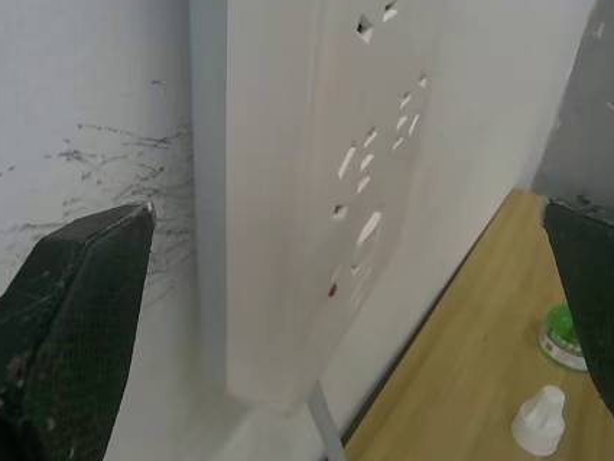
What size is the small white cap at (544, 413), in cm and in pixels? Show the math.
Physical span ~ 4.1 cm
Edges: (526, 451), (558, 388)
Apparent span = sqrt((558 - 526)**2 + (451 - 388)**2) = 71 px
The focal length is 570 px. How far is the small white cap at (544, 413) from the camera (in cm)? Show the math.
Distance = focal length * physical span / apparent span = 570 * 4.1 / 71 = 32.9 cm
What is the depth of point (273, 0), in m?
0.100
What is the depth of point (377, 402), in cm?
34.5
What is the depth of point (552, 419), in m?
0.322
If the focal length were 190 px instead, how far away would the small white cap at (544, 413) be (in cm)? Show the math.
Distance = focal length * physical span / apparent span = 190 * 4.1 / 71 = 11.0 cm
